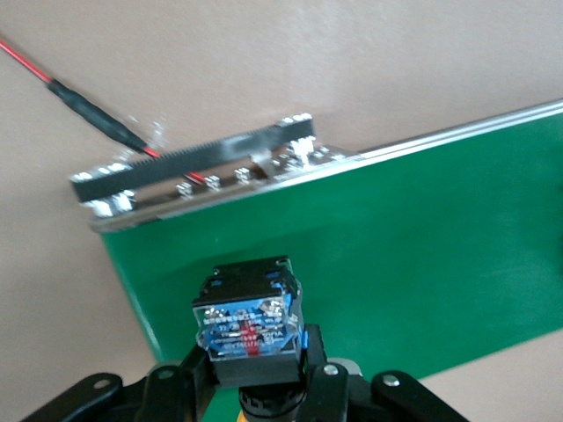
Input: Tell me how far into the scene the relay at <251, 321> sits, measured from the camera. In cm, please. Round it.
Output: 12 cm
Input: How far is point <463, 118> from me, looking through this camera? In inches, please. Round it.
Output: 10 in
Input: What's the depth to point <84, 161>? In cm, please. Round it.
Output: 21 cm
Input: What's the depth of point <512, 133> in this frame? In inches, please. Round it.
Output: 7 in
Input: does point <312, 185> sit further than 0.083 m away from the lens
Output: Yes
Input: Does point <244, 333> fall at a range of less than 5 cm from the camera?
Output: No
